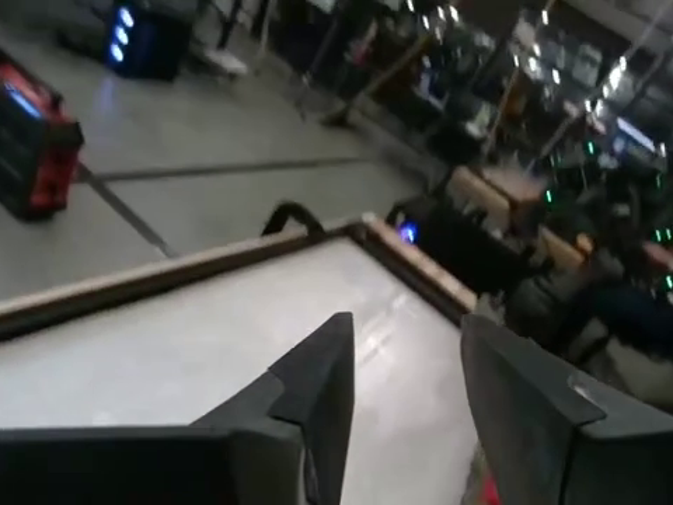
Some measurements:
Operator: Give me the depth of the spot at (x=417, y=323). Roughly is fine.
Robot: 0.8 meters
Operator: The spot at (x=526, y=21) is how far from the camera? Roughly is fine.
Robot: 4.8 meters
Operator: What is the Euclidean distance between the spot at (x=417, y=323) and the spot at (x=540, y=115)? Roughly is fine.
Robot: 4.5 meters
